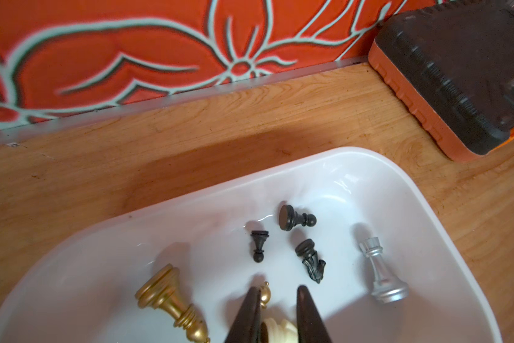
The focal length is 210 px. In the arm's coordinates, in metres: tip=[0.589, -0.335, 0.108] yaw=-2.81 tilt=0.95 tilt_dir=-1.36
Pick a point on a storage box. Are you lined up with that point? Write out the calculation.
Storage box: pixel (394, 179)
Where the gripper would land if it went straight down: (261, 294)
Offset right in the image ~ 0.094 m
Offset up in the image ~ 0.072 m
Image right, in the arm's axes = (cos(yaw), sin(yaw)) = (cos(-2.81), sin(-2.81)) = (-0.946, -0.326)
Image up, in the arm's axes = (-sin(yaw), cos(yaw)) = (0.326, -0.946)
Move = offset right * image right + offset up * image up = 0.094 * (-0.946, -0.326) + 0.072 * (0.326, -0.946) = (-0.065, -0.099) m
New position = tip + move = (0.589, -0.335) + (-0.065, -0.099) = (0.524, -0.434) m
Distance to move = sqrt((-0.065)**2 + (-0.099)**2) = 0.118 m
Lined up (within 0.02 m)? 0.118 >= 0.02, so no
